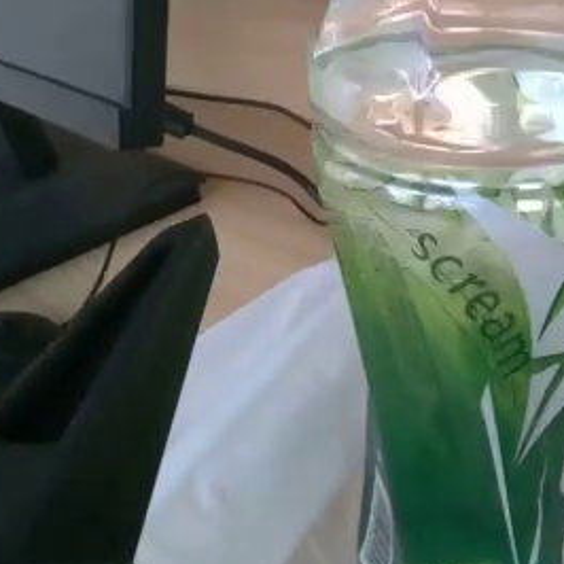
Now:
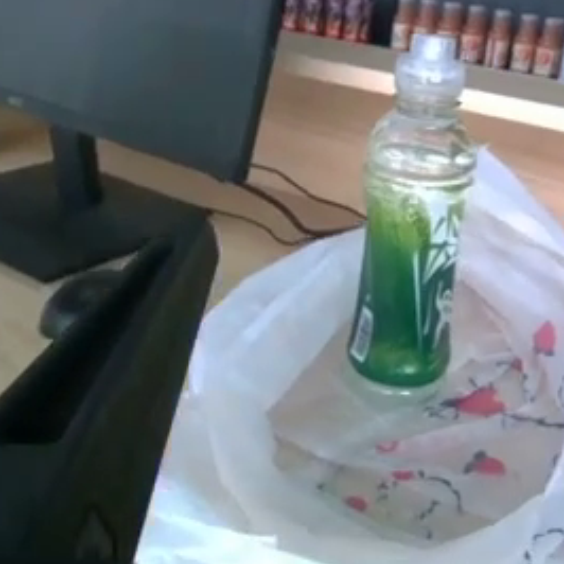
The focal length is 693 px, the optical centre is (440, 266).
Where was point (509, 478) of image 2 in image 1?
out of view
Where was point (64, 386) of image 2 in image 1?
on the gripper
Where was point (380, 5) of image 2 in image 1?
out of view
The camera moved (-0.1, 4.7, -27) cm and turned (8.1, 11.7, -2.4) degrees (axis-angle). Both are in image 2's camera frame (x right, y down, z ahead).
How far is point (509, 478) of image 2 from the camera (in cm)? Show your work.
In image 1: out of view, so can't triangulate
Depth by eye ≈ 37.0 cm
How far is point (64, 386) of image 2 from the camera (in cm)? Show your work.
In image 1: it moves with the camera, so can't triangulate
Depth by eye ≈ 8.3 cm
